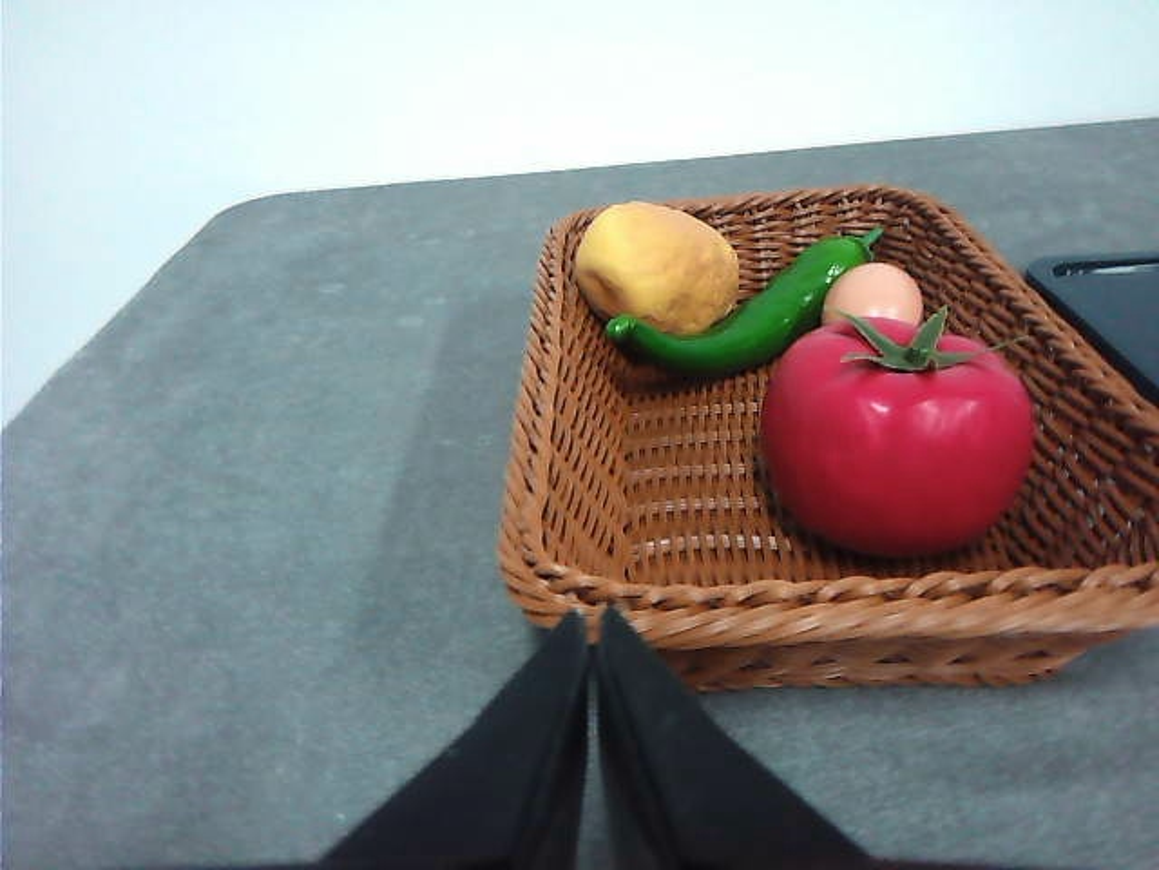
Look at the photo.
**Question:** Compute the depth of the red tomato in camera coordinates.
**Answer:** 24.3 centimeters

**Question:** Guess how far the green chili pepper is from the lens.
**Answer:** 38.6 centimeters

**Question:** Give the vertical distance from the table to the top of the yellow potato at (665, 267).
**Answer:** 8.5 centimeters

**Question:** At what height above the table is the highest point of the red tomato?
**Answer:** 7.9 centimeters

